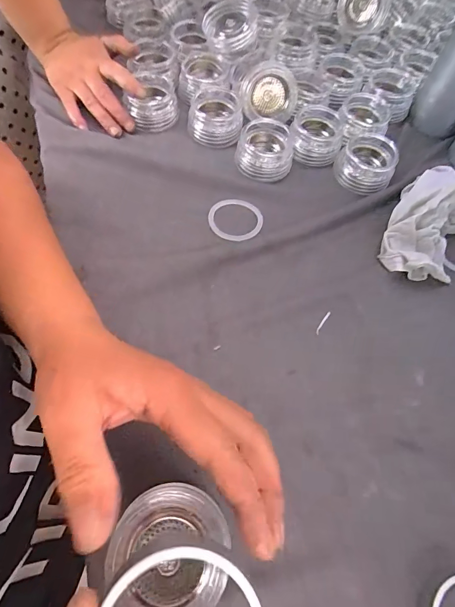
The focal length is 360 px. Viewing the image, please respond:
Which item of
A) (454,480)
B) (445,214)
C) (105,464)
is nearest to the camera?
(105,464)

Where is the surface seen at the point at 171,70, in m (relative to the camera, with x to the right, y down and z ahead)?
(-0.066, -0.274, 0.421)

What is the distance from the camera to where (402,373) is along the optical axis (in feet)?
1.01

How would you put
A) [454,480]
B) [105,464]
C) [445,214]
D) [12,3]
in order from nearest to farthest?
[105,464] < [454,480] < [445,214] < [12,3]

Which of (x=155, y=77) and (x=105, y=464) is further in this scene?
(x=155, y=77)

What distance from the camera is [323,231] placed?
0.37m

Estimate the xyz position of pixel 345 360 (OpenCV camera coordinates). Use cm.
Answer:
(10.3, 4.9, 31.1)

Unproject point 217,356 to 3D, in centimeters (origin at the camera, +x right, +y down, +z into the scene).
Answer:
(-0.9, 4.6, 30.9)

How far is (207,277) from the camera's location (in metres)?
0.34

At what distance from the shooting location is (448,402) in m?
0.30

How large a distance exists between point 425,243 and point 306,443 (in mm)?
222

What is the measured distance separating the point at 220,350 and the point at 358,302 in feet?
0.45

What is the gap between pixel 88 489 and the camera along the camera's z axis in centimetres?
15.1

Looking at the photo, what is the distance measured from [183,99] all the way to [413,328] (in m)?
0.37

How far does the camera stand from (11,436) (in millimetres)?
222

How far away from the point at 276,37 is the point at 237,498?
19.96 inches

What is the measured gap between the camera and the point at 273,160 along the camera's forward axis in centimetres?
37.7

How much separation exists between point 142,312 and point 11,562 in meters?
0.20

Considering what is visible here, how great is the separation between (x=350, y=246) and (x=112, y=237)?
0.779 ft

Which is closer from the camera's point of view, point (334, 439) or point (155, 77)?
point (334, 439)

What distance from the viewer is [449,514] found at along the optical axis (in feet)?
0.87

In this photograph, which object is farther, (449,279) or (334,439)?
(449,279)

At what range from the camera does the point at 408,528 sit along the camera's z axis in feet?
0.85
